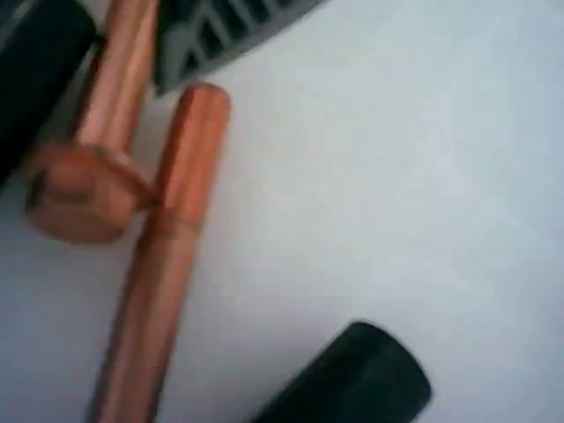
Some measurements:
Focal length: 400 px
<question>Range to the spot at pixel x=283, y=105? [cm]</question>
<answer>Roughly 17.0 centimeters.</answer>
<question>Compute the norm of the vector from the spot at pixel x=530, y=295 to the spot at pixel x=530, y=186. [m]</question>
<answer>Around 0.050 meters, point to point.</answer>
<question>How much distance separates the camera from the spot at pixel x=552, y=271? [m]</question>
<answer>Estimated at 0.175 meters.</answer>
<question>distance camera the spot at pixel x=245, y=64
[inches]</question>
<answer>The depth is 6.5 inches.</answer>
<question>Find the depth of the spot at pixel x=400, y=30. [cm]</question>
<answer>Its depth is about 15.7 centimeters.</answer>
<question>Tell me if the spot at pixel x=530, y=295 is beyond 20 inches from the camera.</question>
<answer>No.</answer>
